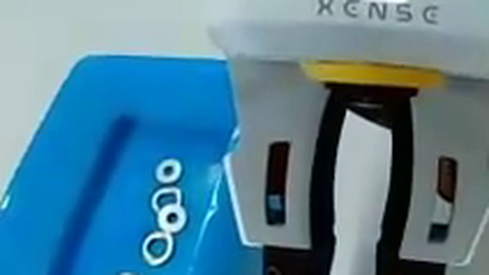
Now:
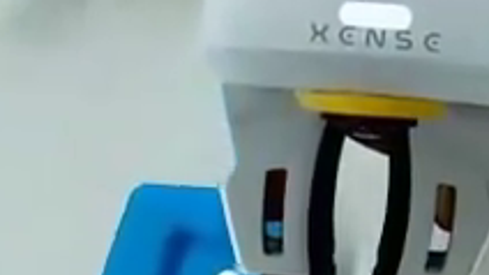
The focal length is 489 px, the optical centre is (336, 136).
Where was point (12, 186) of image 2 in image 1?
out of view
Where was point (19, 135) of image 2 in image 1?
out of view
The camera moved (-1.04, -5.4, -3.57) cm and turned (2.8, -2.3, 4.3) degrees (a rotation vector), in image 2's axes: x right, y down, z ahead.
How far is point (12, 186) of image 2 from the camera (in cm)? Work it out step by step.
In image 1: out of view, so can't triangulate
Estimated depth ≈ 38.5 cm
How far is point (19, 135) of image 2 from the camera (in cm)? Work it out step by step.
In image 1: out of view, so can't triangulate
Estimated depth ≈ 42.6 cm
